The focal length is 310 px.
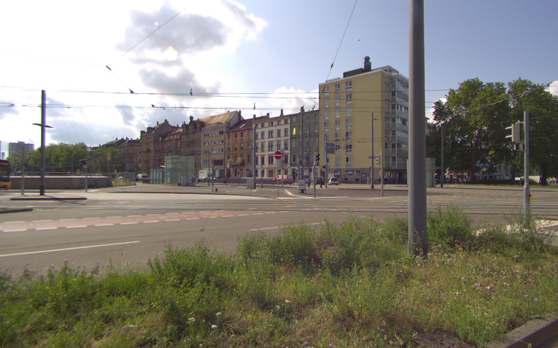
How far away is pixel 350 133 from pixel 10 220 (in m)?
64.3

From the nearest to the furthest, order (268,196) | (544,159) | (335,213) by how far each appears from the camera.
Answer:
(335,213) → (268,196) → (544,159)

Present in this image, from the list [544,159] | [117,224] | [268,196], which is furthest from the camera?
[544,159]

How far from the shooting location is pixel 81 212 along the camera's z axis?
1195cm

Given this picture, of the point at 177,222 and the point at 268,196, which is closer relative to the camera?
the point at 177,222

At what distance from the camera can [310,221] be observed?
10.3 m

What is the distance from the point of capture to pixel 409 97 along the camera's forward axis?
5.17 metres

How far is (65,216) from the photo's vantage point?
10.8m

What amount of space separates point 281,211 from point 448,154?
2313 inches

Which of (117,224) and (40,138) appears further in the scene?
(40,138)

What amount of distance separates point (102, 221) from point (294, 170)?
60.5 meters

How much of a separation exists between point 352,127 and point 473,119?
2255 centimetres

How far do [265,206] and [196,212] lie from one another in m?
3.67

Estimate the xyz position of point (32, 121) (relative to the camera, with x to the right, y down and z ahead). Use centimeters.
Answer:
(-1669, -342, 2122)

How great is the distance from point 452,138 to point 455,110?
5876mm

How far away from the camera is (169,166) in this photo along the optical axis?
151 feet

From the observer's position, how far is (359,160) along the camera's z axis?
220 feet

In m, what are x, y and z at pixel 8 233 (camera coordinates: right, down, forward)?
(-6.82, 1.45, 7.92)

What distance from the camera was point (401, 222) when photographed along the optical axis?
6421 millimetres

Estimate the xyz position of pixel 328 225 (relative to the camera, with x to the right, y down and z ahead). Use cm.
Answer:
(151, 151, 953)

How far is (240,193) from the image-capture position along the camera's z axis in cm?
2428

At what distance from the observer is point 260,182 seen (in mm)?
44811

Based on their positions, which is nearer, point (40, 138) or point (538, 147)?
point (40, 138)
